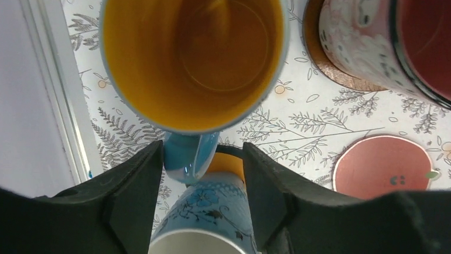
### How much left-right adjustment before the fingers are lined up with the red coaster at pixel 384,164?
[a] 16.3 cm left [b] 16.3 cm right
b

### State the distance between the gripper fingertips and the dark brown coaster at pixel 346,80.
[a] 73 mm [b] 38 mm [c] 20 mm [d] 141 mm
d

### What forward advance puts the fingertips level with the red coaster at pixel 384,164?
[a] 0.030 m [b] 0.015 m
a

